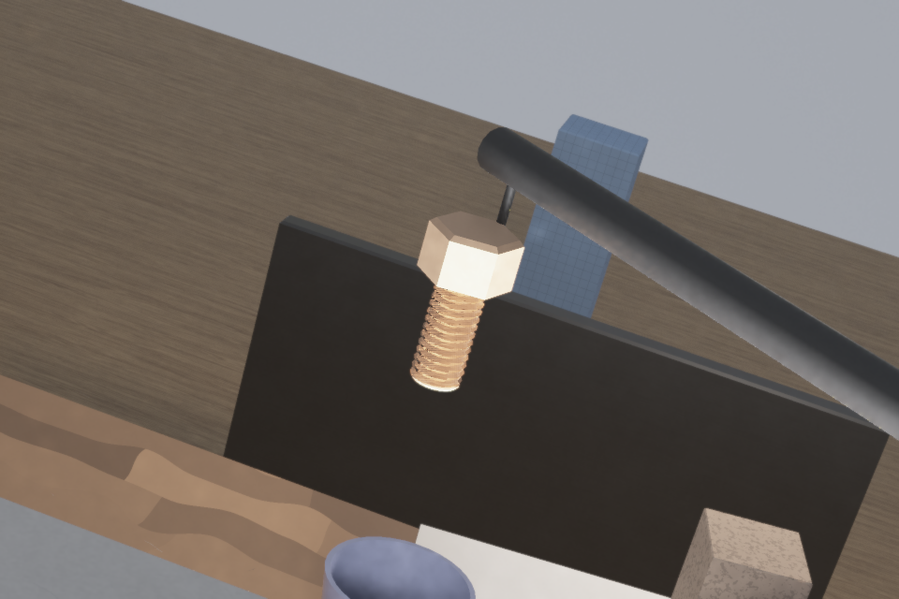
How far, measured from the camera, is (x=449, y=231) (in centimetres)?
35.9

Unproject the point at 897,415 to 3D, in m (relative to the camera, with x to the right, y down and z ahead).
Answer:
(0.078, 0.020, 0.290)

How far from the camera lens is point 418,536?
3.565 ft

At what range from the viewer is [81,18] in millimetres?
5377

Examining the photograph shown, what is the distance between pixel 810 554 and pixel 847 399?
81.32 inches

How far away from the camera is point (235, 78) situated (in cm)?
521.9

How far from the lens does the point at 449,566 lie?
91.1 cm

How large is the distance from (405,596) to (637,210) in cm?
61.4

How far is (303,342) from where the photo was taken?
7.800 feet

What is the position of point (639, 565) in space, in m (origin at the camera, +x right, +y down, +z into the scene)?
(0.268, 0.376, 2.361)

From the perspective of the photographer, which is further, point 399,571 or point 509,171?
point 399,571

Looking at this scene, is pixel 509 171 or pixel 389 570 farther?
pixel 389 570

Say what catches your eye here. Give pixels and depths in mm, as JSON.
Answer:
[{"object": "bolt", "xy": [462, 284], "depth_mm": 360}]

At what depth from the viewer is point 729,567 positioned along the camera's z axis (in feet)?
3.32

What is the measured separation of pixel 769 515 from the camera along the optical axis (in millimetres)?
2288

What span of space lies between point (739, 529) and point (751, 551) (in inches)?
1.01

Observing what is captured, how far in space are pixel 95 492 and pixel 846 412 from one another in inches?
55.56

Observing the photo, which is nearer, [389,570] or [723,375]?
[389,570]
